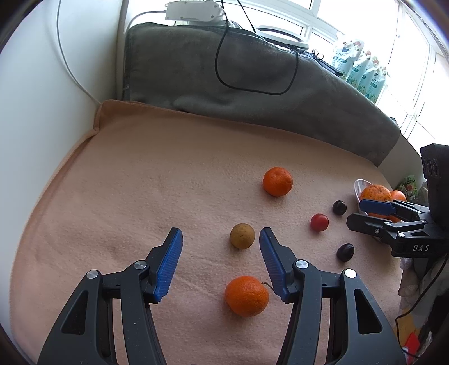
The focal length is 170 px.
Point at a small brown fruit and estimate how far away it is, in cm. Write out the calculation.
Location: (242, 235)
Endpoints: (234, 246), (250, 225)
Size in pixels = √((250 - 234)² + (246 - 225)²) = 26 px
Real size ≈ 2.5 cm
Depth = focal length × real size / size in pixels = 170 × 2.5 / 26 = 16.3 cm
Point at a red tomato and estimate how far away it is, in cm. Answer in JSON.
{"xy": [318, 222], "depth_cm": 19.4}
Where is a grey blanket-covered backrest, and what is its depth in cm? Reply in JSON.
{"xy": [169, 62], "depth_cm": 25.3}
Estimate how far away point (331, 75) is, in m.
0.261
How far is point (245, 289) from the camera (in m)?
0.109
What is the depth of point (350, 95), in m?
0.279
